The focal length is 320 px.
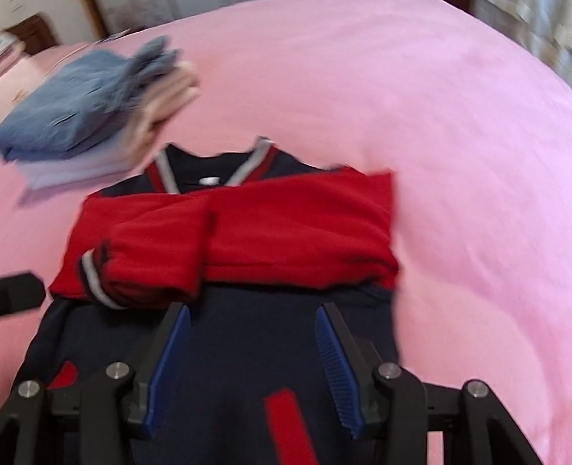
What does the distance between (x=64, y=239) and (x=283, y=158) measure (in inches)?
10.74

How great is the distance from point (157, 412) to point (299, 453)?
0.349 ft

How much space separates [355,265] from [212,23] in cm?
112.8

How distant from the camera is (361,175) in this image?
0.264 m

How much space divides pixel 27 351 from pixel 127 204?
0.579 ft

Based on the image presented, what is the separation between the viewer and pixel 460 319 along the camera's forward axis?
0.188 m

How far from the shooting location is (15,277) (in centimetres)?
10.4

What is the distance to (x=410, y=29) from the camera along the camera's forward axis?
0.581m

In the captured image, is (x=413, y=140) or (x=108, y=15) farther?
(x=108, y=15)

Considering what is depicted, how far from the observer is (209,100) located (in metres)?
0.458

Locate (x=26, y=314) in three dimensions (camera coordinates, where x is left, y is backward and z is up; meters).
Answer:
(0.273, -0.239, -0.090)

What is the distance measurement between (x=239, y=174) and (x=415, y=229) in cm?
17.6

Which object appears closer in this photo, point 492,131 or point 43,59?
point 492,131

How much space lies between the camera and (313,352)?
0.606ft

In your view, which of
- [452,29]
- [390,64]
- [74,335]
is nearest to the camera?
[74,335]

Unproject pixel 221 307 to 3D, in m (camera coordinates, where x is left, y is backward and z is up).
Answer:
(0.046, -0.216, -0.054)

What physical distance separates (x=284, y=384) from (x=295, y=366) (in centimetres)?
1.4

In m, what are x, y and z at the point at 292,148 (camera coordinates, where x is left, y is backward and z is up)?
(-0.008, -0.336, 0.092)

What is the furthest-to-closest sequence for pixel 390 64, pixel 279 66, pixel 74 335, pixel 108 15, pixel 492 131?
1. pixel 108 15
2. pixel 279 66
3. pixel 390 64
4. pixel 492 131
5. pixel 74 335

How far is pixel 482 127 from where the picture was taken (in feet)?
1.013

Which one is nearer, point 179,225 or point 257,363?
point 257,363

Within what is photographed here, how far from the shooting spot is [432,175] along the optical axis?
0.903 feet

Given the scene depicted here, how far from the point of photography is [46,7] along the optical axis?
1203 millimetres
